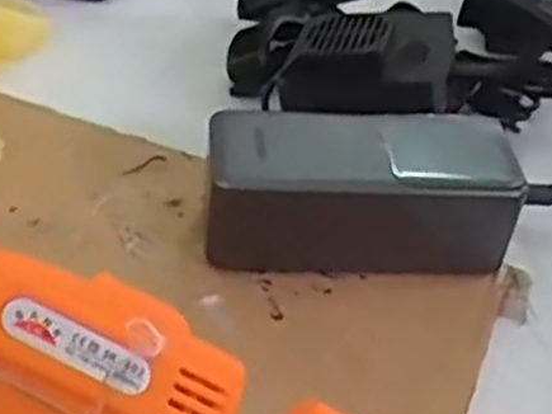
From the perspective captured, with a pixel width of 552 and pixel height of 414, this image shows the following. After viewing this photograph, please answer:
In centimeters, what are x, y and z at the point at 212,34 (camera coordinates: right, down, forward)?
(-3.8, -10.2, 53.9)

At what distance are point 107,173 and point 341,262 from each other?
0.405ft

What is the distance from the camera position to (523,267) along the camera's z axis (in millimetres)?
422

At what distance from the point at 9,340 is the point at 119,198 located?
0.253m

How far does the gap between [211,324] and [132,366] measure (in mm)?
187

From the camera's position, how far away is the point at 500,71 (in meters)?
0.502

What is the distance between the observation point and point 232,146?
1.230ft

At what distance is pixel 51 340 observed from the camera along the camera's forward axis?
175 millimetres

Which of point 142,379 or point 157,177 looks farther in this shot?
point 157,177

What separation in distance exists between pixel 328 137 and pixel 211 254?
0.070 m

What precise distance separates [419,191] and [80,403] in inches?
8.79

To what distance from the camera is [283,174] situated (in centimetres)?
36.8

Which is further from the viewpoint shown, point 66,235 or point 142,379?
point 66,235

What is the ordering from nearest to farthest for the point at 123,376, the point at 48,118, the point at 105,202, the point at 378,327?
the point at 123,376 → the point at 378,327 → the point at 105,202 → the point at 48,118

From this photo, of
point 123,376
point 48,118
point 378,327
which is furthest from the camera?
point 48,118

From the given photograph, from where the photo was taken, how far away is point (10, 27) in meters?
0.513

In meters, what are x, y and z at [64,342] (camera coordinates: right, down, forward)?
(-0.041, 0.026, 0.176)

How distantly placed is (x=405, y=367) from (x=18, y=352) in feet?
0.699

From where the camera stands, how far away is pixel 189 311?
0.374m

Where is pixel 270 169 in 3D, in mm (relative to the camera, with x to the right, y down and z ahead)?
(-2, -15, 369)

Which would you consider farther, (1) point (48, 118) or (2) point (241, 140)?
(1) point (48, 118)

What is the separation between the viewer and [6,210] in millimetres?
417

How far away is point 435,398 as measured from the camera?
0.352 metres
